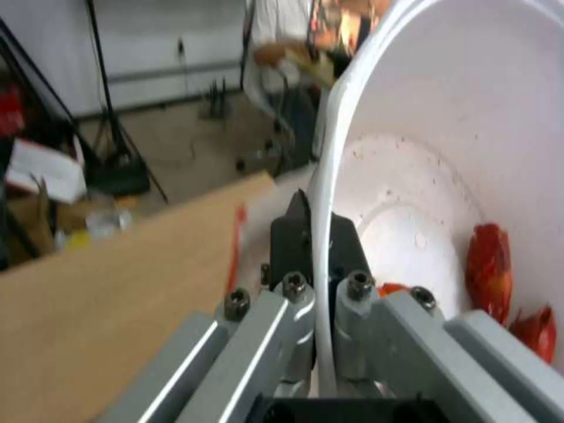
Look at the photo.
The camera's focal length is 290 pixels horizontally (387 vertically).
Input: Give me the depth of the bowl @ <470, 117>.
Output: Roughly 0.206 m.
Input: Figure out whether the spot at pixel <133, 59> or the spot at pixel <151, 310> is nearer the camera.
Output: Closer: the spot at pixel <151, 310>
Input: Depth of the spot at pixel <105, 259> from the viewer?
Output: 0.514 m or so.
Input: Give an estimate of the distance between the bowl @ <470, 117> and the spot at pixel <505, 123>.
Output: Approximately 0.023 m.
Input: How far off is the spot at pixel <22, 283> from whoever took this picture?
Output: I'd estimate 0.460 m.
Input: Compute the depth of the spot at pixel <505, 123> in camera coordinates.
Output: The depth is 0.199 m.
Input: So how far away from us is the spot at pixel <230, 67> in this picture?
Output: The depth is 2.830 m.
Input: For the log: distance between the spot at pixel <230, 67> and the spot at pixel <478, 266>?
Output: Around 2.932 m.
